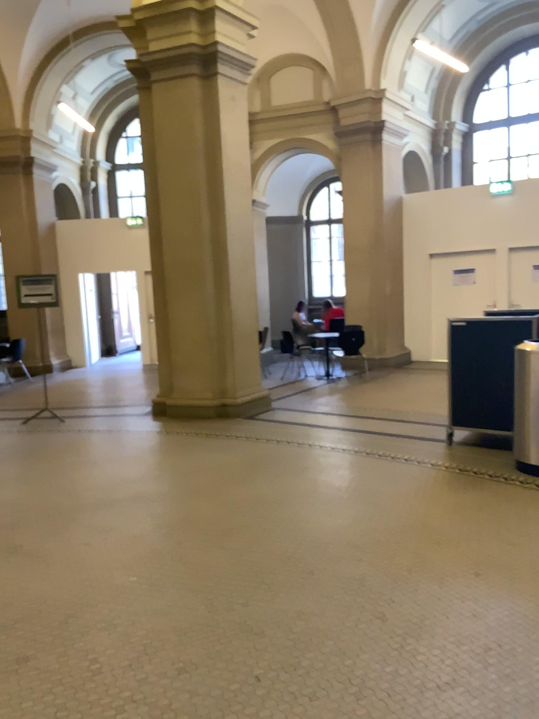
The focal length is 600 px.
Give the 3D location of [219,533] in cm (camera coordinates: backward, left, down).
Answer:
(-380, 31, 115)

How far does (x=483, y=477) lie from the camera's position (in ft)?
15.1

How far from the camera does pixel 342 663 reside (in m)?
2.48

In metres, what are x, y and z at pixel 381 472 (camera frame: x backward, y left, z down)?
(-4.86, -0.91, 0.97)

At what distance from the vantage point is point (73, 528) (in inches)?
156

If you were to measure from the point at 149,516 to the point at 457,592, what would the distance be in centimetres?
208

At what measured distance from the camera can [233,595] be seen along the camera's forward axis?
3039 millimetres

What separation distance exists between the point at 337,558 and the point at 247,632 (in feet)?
2.70

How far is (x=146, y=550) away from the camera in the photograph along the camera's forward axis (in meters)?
3.60

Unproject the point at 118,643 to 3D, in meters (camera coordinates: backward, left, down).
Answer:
(-2.68, 0.67, 1.30)

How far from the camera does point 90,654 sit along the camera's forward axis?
261 centimetres

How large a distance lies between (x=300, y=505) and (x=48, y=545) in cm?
167

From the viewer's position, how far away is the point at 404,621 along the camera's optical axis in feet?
9.07

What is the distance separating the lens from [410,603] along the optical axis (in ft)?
9.52

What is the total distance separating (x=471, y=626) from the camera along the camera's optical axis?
106 inches
